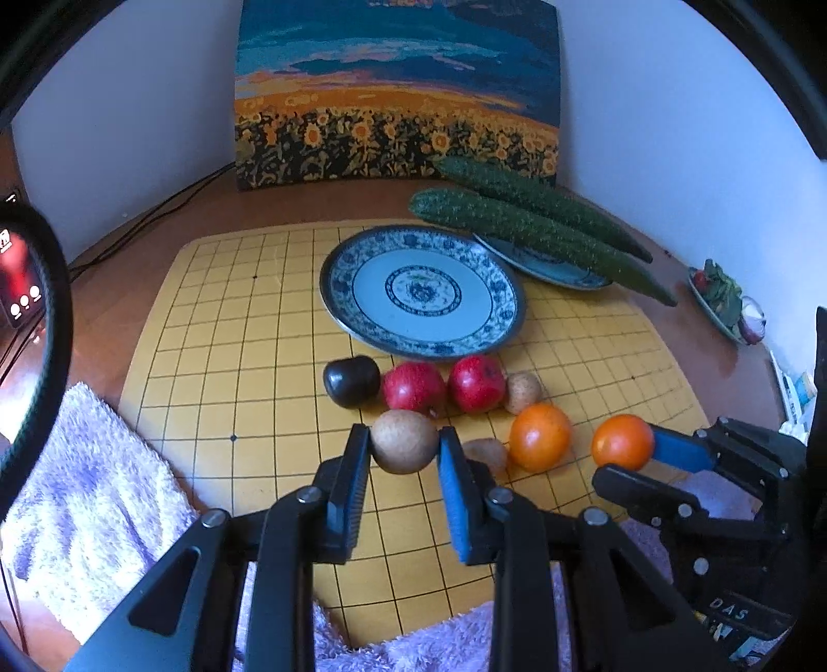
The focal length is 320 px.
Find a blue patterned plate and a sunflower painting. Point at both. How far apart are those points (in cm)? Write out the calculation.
Blue patterned plate: pixel (417, 292), depth ≈ 22.5 cm
Sunflower painting: pixel (346, 87), depth ≈ 29.2 cm
Difference in the image plane ≈ 30.3 cm
Depth difference = 29.2 - 22.5 = 6.7 cm
Total distance = sqrt(difference in the image plane^2 + depth difference^2) = sqrt(30.3^2 + 6.7^2) = 31.0 cm
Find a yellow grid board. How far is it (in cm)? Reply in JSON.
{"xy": [225, 391], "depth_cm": 16.3}
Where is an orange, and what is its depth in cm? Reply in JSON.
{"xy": [541, 430], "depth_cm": 13.8}
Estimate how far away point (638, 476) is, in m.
0.098
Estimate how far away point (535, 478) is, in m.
0.151
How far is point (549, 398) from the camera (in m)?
0.184
